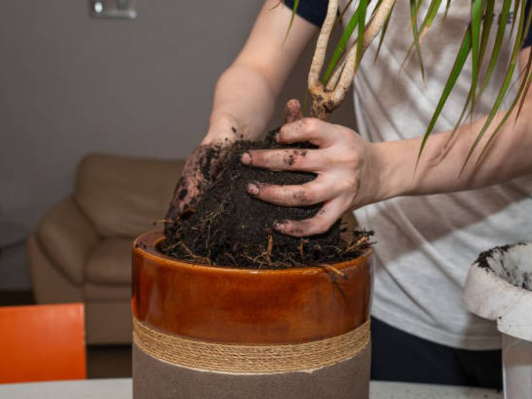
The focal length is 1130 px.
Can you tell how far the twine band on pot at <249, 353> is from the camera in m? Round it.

1.3 m

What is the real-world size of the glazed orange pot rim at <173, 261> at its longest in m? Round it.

0.3 m

